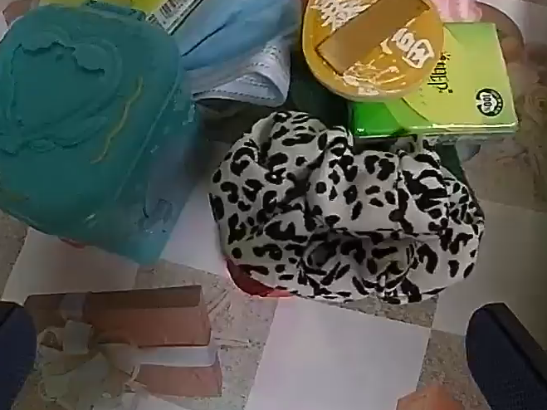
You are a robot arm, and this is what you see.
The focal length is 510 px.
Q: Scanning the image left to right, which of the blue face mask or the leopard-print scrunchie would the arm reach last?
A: the leopard-print scrunchie
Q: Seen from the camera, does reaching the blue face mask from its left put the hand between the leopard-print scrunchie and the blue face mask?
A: no
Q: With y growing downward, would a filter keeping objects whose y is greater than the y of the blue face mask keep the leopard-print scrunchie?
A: yes
